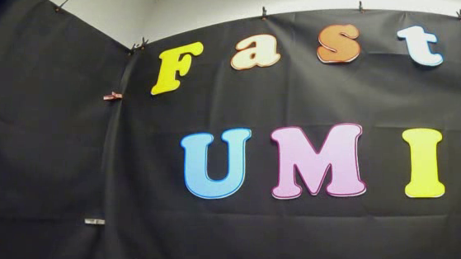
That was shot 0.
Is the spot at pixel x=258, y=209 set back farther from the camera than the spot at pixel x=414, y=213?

yes

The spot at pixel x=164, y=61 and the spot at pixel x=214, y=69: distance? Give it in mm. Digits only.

384

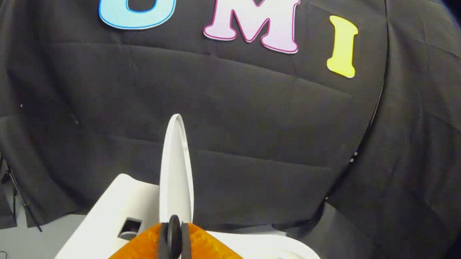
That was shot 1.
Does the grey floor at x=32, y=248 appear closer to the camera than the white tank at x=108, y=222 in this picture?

no

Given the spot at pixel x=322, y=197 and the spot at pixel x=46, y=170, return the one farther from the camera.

spot at pixel x=322, y=197

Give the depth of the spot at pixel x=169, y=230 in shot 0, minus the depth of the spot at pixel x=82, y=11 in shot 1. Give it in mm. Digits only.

578

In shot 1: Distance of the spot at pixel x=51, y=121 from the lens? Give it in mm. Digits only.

675

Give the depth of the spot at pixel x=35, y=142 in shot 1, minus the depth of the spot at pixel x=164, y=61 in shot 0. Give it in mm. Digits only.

-788

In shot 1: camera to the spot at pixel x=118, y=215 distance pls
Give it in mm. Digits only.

348

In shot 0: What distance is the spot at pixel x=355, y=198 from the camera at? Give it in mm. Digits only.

841

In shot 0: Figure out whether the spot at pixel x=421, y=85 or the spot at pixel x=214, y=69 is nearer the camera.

spot at pixel x=421, y=85

